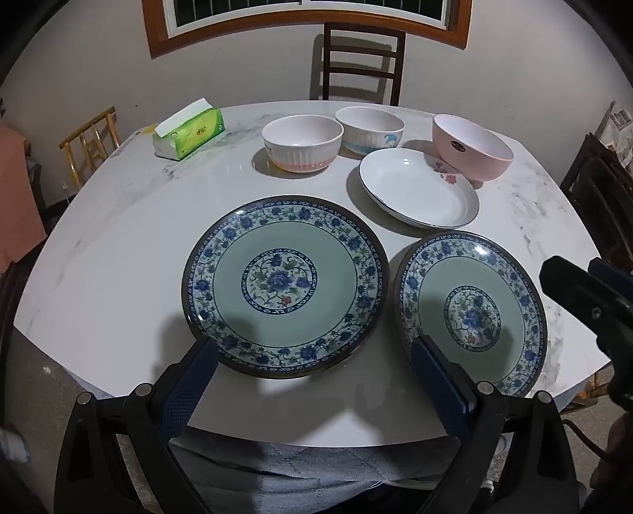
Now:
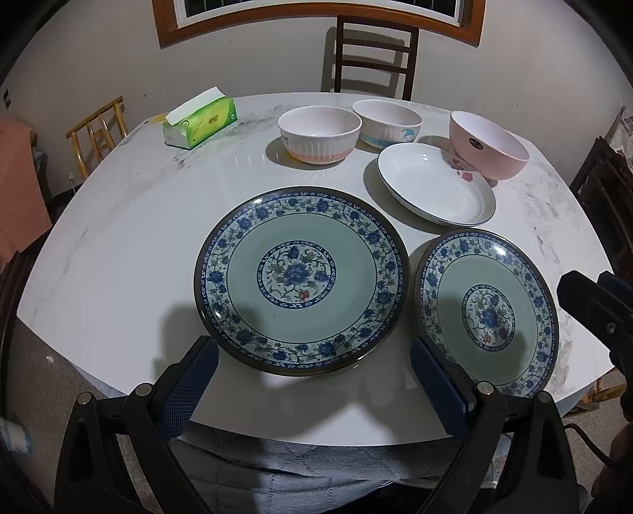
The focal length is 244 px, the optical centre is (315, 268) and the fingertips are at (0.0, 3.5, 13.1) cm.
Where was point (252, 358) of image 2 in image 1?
[236, 362]
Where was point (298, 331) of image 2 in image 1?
[280, 335]
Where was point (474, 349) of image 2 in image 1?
[459, 350]
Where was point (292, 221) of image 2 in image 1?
[275, 230]
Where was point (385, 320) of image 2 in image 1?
[364, 323]
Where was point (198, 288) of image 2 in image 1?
[185, 296]
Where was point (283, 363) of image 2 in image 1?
[266, 366]
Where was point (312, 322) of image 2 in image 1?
[294, 327]
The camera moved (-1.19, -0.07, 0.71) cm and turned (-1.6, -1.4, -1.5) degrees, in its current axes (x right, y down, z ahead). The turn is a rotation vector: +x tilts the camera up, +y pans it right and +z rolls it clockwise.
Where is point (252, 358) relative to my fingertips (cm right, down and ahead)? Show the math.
Same point in image 1: (236, 362)
Lens distortion: too large to triangulate
Estimated depth ≈ 17.2 cm
Right of the camera ≈ -4.8 cm
Down from the camera ≈ 6.8 cm
Offset = (right, down, depth) − fingertips = (-4.8, 6.8, 17.2) − (0.0, 3.5, 13.1) = (-4.8, 3.3, 4.1) cm
Between the fingers? no
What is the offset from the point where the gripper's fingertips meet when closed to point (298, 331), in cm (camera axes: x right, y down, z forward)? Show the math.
Same point in image 1: (280, 335)
Lens distortion: too large to triangulate
Estimated depth ≈ 19.6 cm
Right of the camera = (x − centre x) × depth / focal length = (298 − 315) × 19.6 / 244 = -1.4 cm
Down from the camera = (y − centre y) × depth / focal length = (331 − 268) × 19.6 / 244 = 5.1 cm
Offset = (right, down, depth) − fingertips = (-1.4, 5.1, 19.6) − (0.0, 3.5, 13.1) = (-1.4, 1.6, 6.5) cm
Between the fingers? no
